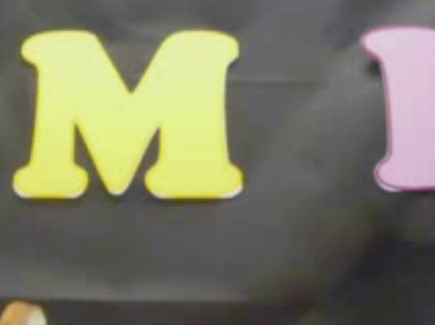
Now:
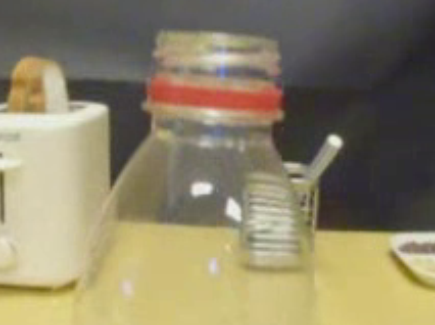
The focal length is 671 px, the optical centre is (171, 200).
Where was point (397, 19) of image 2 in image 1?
[349, 229]
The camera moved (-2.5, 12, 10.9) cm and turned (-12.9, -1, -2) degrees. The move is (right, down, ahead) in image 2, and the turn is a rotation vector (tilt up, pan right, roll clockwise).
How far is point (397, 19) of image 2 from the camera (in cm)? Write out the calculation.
Same point in image 1: (349, 229)
Lens distortion: too large to triangulate
Depth by eye ≈ 84.8 cm
